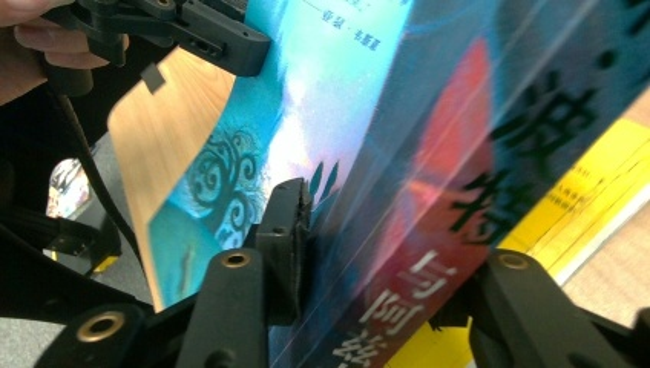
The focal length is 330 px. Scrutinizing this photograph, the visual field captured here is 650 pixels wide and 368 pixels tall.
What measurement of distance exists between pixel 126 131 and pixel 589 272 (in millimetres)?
385

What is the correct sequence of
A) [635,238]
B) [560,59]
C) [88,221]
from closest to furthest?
[560,59]
[635,238]
[88,221]

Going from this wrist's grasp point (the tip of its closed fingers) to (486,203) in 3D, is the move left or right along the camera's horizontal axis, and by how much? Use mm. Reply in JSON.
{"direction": "right", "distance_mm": 24}

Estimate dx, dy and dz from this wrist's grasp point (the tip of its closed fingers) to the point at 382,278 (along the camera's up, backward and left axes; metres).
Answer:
(-0.011, 0.050, -0.002)

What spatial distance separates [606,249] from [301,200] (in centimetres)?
13.6

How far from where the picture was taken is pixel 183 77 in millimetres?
337

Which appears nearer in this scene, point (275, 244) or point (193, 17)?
point (275, 244)

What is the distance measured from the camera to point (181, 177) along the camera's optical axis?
26.3 cm

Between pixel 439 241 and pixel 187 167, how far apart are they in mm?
247

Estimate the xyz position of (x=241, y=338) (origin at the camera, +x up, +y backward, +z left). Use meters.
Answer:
(-0.023, -0.049, 0.012)

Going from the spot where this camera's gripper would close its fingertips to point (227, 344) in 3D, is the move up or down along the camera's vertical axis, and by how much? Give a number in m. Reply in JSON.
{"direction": "down", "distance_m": 0.017}

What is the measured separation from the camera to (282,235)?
0.233ft

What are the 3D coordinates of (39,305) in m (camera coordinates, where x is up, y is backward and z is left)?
(-0.132, -0.357, 0.308)

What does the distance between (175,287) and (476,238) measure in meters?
0.208

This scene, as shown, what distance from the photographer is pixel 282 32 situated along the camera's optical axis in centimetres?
16.4

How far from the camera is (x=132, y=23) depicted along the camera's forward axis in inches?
5.50

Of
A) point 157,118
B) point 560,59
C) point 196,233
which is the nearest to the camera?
point 560,59

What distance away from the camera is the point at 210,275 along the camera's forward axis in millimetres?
64

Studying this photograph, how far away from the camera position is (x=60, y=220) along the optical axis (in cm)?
128.2

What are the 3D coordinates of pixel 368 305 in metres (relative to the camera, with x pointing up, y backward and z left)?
(-0.024, -0.065, -0.009)

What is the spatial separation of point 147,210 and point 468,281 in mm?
269

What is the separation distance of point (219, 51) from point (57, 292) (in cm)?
37.3

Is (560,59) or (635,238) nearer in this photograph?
(560,59)

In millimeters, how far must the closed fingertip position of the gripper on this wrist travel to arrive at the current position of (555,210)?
93

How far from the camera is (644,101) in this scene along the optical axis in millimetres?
156

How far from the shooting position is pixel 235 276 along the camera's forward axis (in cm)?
6.4

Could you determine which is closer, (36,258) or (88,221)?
(36,258)
